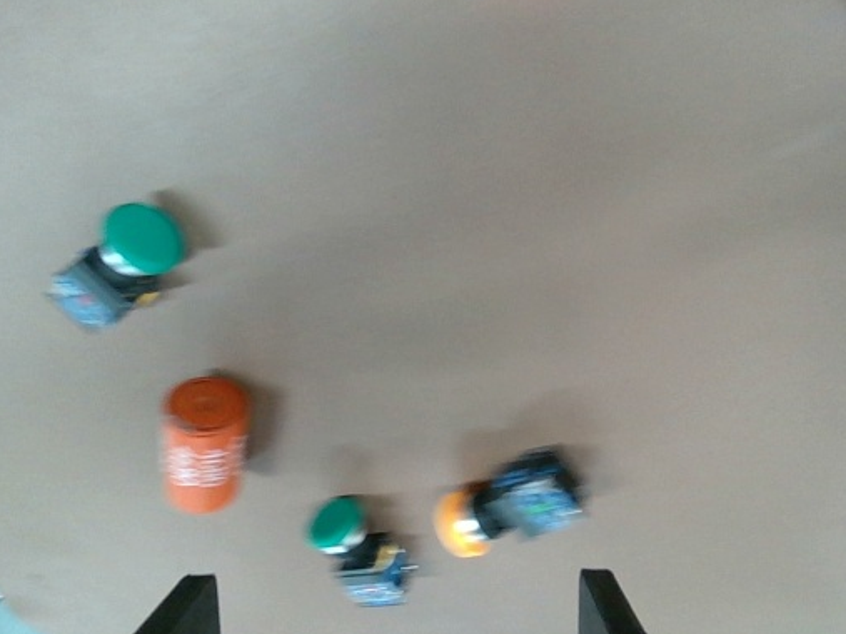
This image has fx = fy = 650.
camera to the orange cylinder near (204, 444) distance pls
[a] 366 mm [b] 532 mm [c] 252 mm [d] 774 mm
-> a
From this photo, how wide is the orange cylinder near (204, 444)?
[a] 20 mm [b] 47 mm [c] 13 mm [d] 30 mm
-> b
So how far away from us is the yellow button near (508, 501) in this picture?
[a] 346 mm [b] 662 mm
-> a
